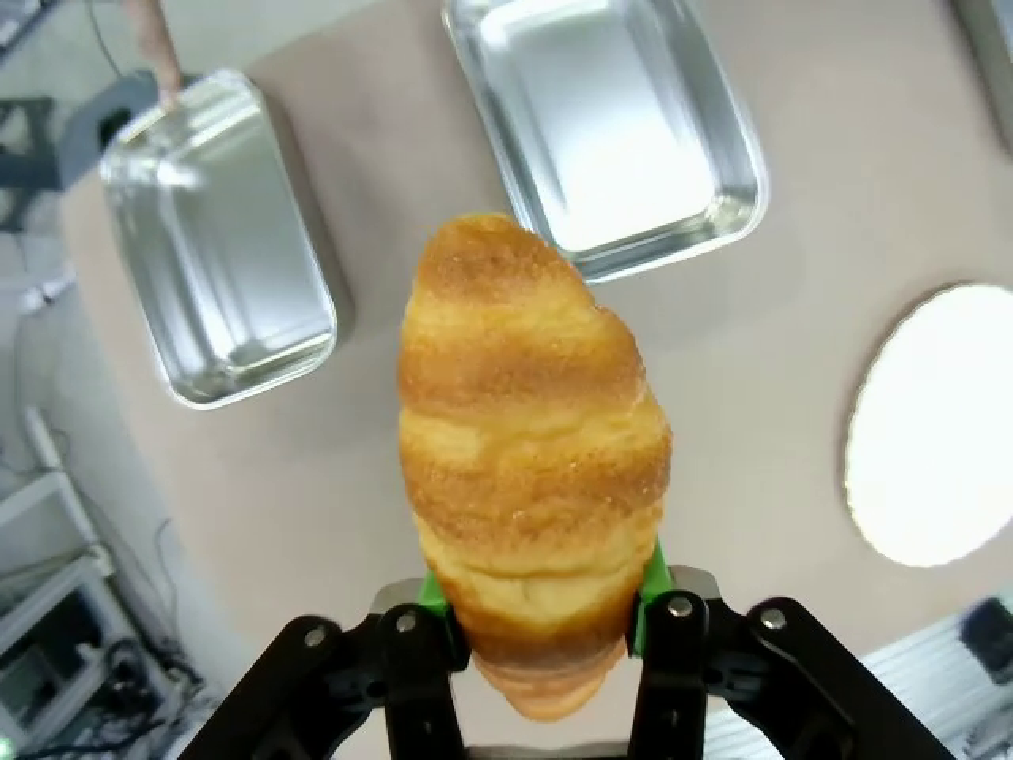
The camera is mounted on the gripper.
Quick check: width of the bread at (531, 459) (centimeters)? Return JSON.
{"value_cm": 5.4}
